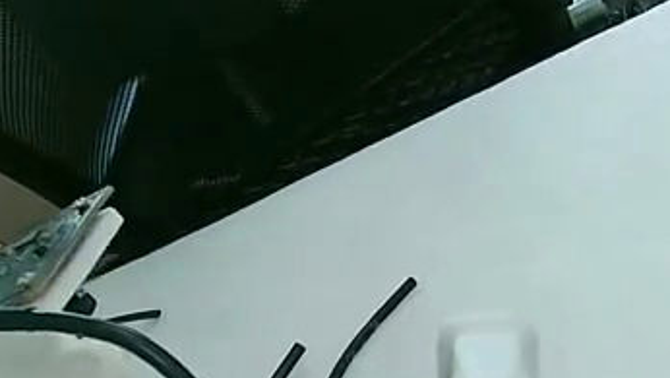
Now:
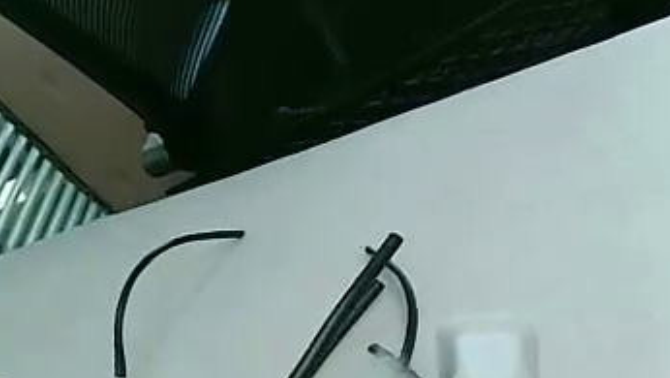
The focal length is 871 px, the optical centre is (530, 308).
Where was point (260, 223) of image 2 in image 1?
[179, 300]
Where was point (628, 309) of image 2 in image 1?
[541, 344]
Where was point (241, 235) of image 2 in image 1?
[157, 314]
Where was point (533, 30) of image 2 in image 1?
[440, 77]
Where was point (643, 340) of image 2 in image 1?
[558, 372]
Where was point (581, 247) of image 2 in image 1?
[493, 288]
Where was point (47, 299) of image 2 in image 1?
out of view
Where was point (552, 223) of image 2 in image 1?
[463, 268]
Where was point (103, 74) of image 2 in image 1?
[15, 165]
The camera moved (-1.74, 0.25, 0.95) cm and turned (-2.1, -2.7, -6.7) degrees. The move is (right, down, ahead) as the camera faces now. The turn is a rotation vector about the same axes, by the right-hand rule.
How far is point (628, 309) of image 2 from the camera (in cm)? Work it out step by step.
Match in image 1: (541, 344)
Lens distortion: small
Without the rotation = (541, 344) rotated by (2.1, 2.7, 6.7) degrees = (580, 316)
Shift in x = 580 - 628 = -48 px
Pixels from centre = 580 - 530 = 50 px
Depth = (focal length * move right - pixels from centre * move ahead) / shift = (871 * (-1.74) - 50 * 0.95) / (-48) = (-1515.54 - 47.5) / (-48) = -1563.04 / (-48) = 32.6 cm
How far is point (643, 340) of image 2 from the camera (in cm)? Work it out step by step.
Match in image 1: (558, 372)
Lens distortion: small
Without the rotation = (558, 372) rotated by (2.1, 2.7, 6.7) degrees = (593, 345)
Shift in x = 593 - 643 = -50 px
Pixels from centre = 593 - 530 = 63 px
Depth = (focal length * move right - pixels from centre * move ahead) / shift = (871 * (-1.74) - 63 * 0.95) / (-50) = (-1515.54 - 59.85) / (-50) = -1575.39 / (-50) = 31.5 cm
